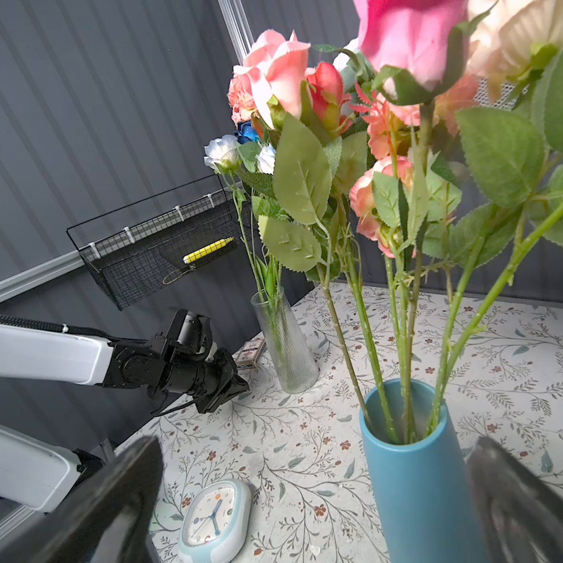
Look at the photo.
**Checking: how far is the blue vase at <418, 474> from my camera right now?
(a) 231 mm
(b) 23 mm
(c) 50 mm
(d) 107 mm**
a

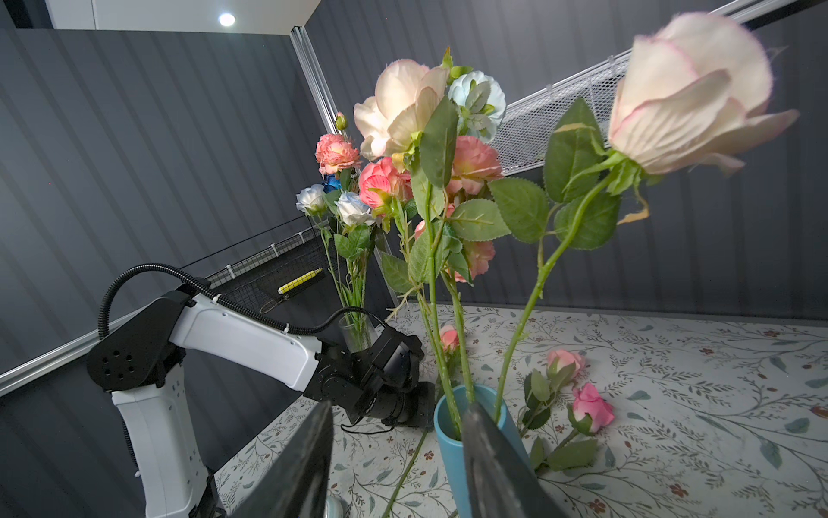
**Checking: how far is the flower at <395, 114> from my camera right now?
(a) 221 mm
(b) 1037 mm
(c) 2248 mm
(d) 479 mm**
a

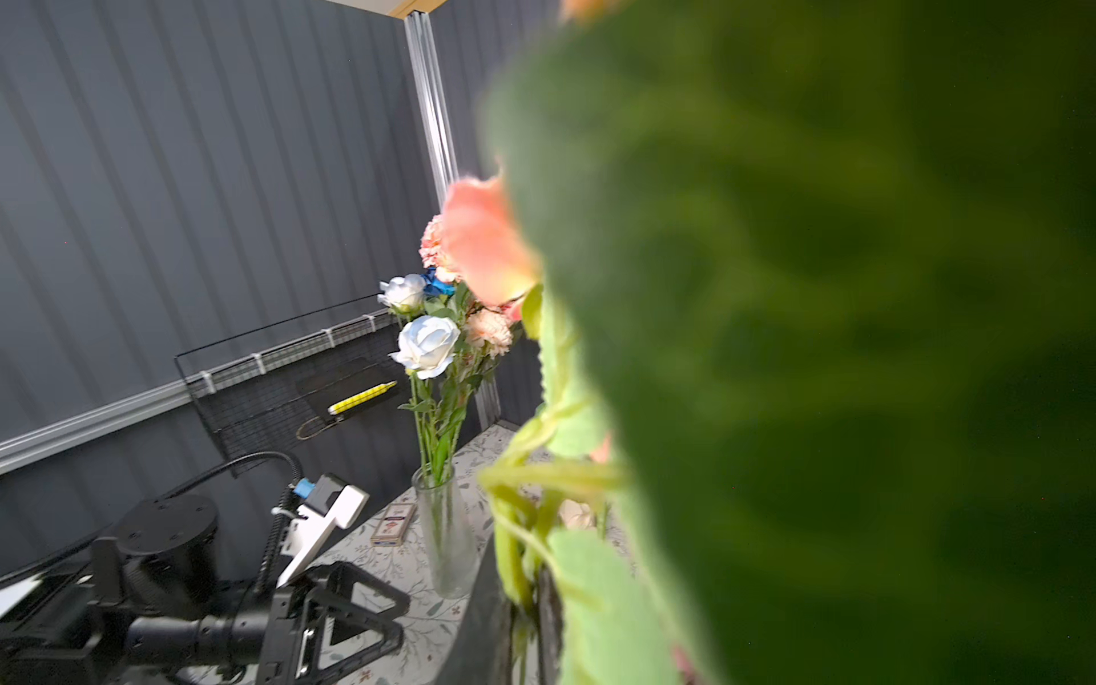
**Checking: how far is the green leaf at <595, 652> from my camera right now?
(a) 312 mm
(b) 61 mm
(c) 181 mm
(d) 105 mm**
b

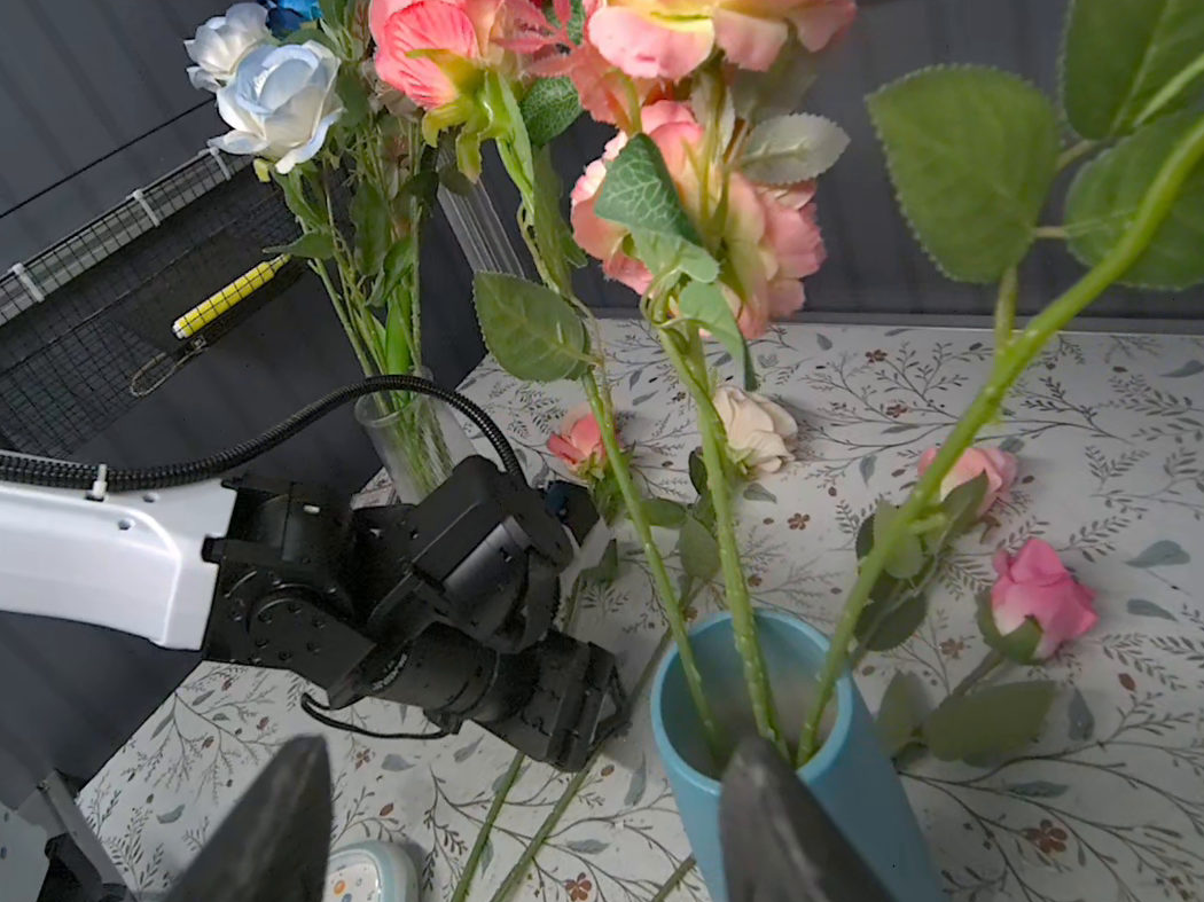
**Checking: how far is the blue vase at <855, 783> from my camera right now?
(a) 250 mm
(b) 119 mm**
a

